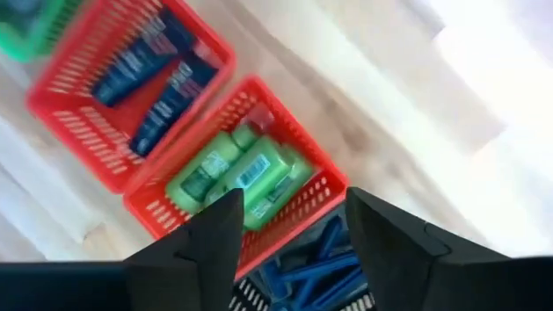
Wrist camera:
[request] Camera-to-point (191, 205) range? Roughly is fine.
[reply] 26 cm
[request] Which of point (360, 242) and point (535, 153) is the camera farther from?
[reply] Point (535, 153)
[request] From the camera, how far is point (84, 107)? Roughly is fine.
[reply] 28 cm
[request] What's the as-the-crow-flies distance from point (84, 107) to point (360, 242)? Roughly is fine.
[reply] 29 cm
